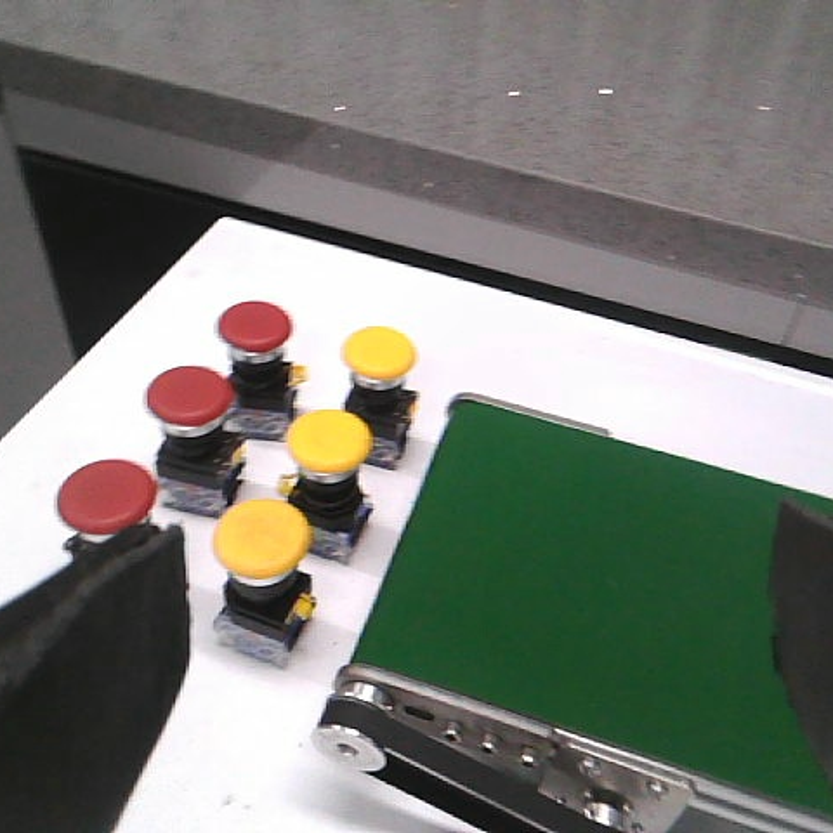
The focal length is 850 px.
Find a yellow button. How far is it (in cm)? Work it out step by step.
Position in the image: (262, 537)
Edge pixels: (214, 540), (311, 540)
Span in pixels = 311 − 214 = 97 px
Actual span ≈ 3.8 cm
Depth = focal length × actual span / span in pixels = 850 × 3.8 / 97 = 33.3 cm
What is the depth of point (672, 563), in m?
0.366
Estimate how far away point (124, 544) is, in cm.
8.9
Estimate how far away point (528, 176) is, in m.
0.549
